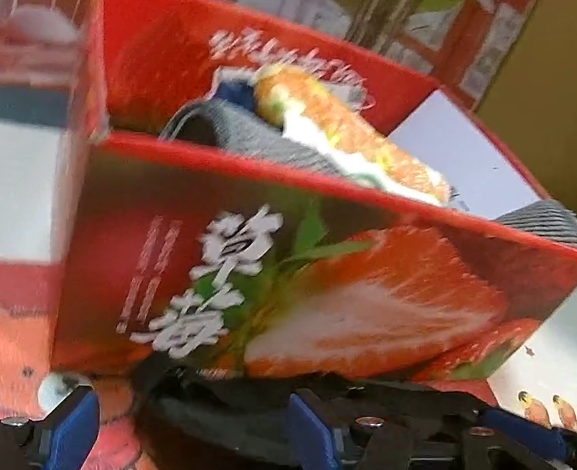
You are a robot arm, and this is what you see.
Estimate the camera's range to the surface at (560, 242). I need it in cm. About 29.0 centimetres.
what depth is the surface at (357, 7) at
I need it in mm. Close to 593 millimetres.
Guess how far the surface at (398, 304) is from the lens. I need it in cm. Looks like 24.8 centimetres.
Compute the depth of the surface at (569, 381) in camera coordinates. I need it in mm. 418 millimetres from the camera.
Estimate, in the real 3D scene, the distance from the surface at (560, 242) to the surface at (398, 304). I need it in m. The distance is about 0.128 metres.
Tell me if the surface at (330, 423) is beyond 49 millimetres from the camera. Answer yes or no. Yes.
